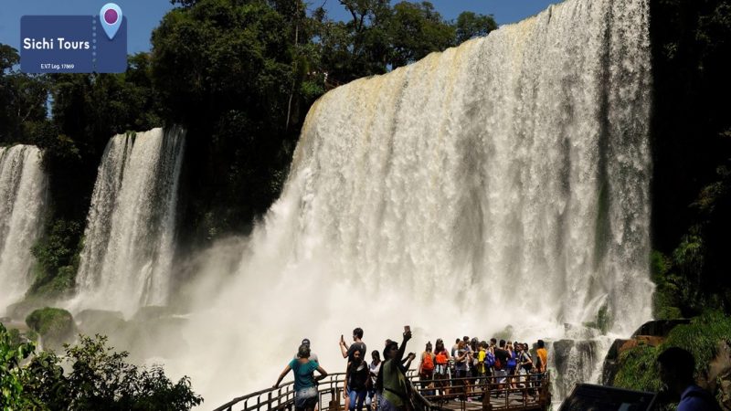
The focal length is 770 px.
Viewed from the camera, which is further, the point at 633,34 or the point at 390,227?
the point at 390,227

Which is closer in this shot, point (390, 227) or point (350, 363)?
point (350, 363)

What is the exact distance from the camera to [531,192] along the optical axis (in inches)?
881

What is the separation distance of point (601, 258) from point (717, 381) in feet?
29.7

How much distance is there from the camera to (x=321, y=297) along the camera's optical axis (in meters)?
27.2

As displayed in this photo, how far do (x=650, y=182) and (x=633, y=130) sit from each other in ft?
4.72

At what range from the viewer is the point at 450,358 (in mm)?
15258

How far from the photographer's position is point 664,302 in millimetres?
18672

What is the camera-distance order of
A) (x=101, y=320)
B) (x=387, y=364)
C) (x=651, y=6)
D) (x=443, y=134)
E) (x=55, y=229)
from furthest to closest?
(x=55, y=229), (x=101, y=320), (x=443, y=134), (x=651, y=6), (x=387, y=364)

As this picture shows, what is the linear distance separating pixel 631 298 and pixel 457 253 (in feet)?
20.7

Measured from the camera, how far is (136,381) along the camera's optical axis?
9703 millimetres

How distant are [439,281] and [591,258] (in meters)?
5.40

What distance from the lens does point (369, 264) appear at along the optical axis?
2723 centimetres

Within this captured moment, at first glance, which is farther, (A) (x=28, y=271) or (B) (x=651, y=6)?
(A) (x=28, y=271)

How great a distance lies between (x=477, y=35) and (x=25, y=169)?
3302 cm

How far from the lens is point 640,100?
20.1 m

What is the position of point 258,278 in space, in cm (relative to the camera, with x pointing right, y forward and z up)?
(-454, 3238, -307)

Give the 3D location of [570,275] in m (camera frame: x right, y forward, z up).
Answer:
(5.54, 20.70, -1.89)

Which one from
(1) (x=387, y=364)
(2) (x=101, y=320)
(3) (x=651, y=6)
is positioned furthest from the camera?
(2) (x=101, y=320)

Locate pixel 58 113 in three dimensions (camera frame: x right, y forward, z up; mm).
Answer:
(-18824, 47062, 5639)

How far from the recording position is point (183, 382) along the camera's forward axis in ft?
32.3

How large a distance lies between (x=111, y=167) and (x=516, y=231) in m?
28.1

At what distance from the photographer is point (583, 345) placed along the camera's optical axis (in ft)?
54.7
